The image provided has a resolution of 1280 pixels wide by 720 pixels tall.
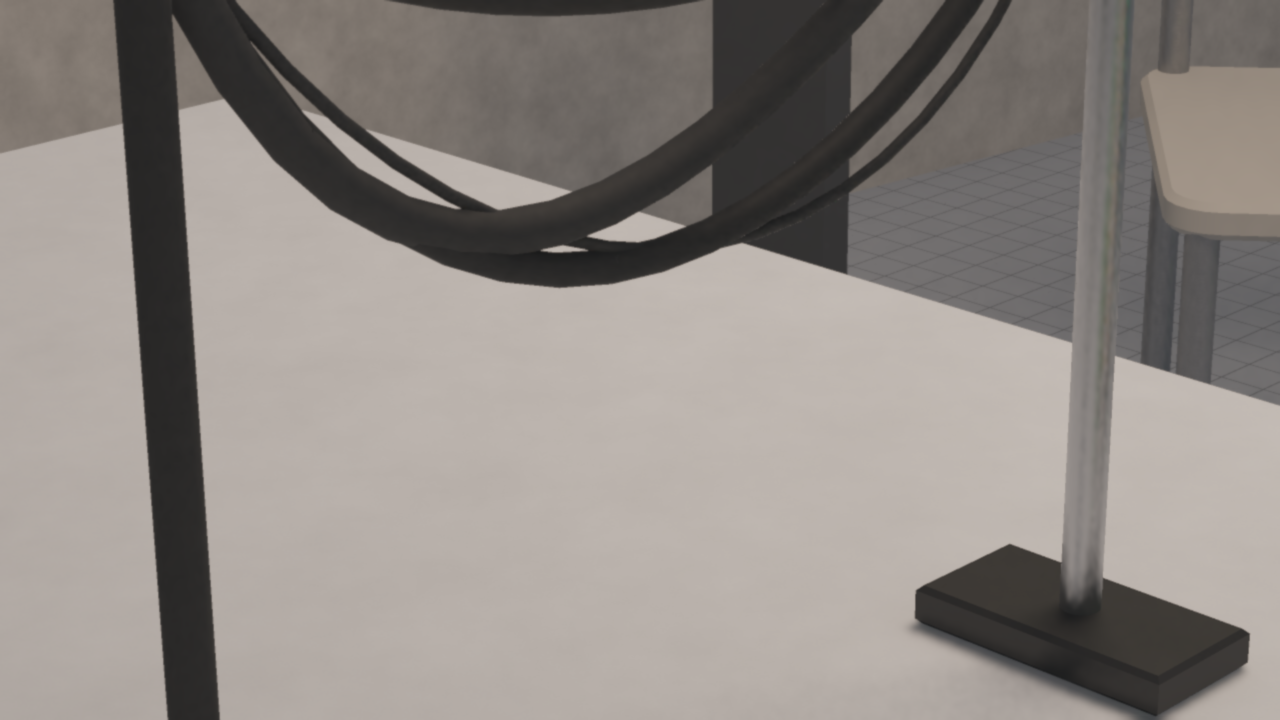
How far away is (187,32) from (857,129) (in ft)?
0.793

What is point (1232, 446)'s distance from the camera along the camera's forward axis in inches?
45.27

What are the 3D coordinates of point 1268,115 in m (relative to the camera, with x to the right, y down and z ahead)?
(0.535, -0.208, 2.420)

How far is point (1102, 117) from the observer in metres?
0.910

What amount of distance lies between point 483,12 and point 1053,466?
0.488m

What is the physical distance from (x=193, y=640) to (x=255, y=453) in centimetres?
46.8

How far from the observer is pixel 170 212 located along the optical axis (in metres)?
0.649

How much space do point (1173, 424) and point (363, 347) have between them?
35.7 centimetres

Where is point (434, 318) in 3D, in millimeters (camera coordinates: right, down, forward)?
(-94, -19, 1299)

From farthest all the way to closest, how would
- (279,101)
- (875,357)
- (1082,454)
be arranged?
(875,357), (1082,454), (279,101)

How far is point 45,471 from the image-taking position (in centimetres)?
113.5

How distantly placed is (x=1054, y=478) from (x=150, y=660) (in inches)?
14.39

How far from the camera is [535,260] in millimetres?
741

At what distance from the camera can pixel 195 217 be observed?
144.1 centimetres

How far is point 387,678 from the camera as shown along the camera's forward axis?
965 millimetres

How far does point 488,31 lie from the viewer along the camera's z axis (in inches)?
129.83

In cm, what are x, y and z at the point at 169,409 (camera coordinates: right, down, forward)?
(-11.0, 1.2, 66.5)

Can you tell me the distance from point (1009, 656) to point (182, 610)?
1.235ft

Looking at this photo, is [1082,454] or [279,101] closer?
[279,101]

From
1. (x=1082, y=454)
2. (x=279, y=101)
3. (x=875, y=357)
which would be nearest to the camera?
(x=279, y=101)

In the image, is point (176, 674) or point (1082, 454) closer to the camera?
point (176, 674)

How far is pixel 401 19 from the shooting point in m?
3.216

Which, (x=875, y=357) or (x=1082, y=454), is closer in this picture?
(x=1082, y=454)
